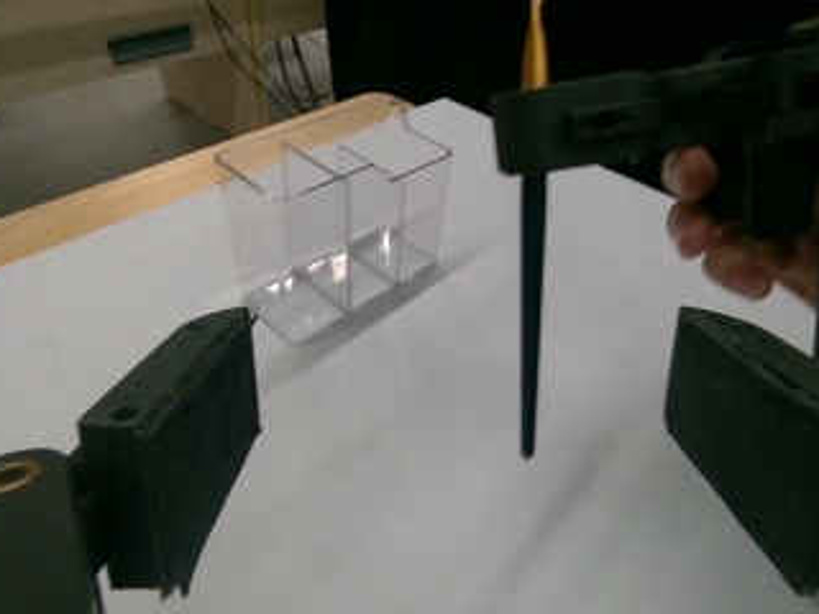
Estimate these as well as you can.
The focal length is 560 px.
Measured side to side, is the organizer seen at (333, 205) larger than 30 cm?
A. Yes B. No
B.

